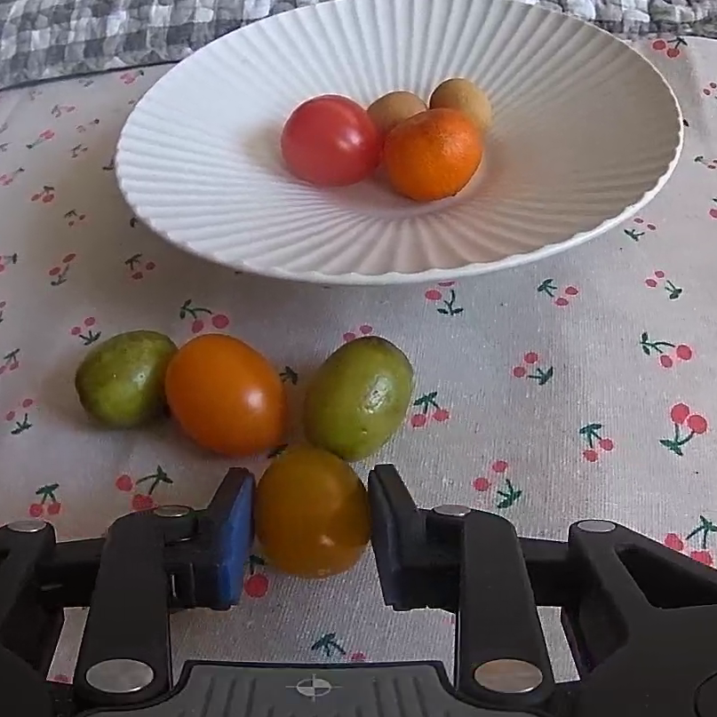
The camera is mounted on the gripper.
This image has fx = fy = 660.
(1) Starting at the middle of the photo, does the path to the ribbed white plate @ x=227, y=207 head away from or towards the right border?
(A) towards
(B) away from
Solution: (B)
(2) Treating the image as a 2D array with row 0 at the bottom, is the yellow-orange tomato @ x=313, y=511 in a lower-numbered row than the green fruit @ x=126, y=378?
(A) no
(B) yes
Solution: (B)
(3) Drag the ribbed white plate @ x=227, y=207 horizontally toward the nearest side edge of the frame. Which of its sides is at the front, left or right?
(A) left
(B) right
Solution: (A)
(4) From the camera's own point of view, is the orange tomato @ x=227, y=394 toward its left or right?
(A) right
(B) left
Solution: (B)
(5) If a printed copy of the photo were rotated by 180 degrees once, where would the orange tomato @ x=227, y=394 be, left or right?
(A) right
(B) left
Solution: (A)
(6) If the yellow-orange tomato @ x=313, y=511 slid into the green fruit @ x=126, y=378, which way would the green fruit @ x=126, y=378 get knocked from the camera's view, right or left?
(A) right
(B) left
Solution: (B)
